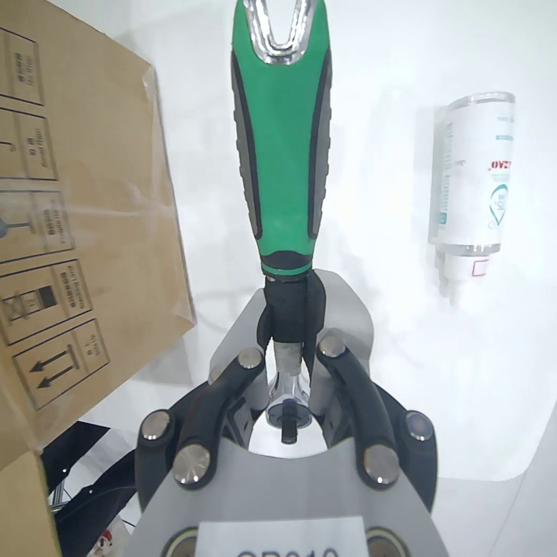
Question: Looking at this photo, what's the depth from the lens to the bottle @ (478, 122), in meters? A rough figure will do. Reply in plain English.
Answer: The distance between the lens and the bottle @ (478, 122) is 0.14 m.

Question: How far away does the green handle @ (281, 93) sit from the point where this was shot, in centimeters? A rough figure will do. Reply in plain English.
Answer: The distance between the lens and the green handle @ (281, 93) is 6 cm.

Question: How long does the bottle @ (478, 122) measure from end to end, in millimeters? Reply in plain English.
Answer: Physically, the bottle @ (478, 122) is about 130 mm in length.

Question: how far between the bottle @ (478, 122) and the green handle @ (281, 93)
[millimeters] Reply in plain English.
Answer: The bottle @ (478, 122) and the green handle @ (281, 93) sit about 145 mm from each other.

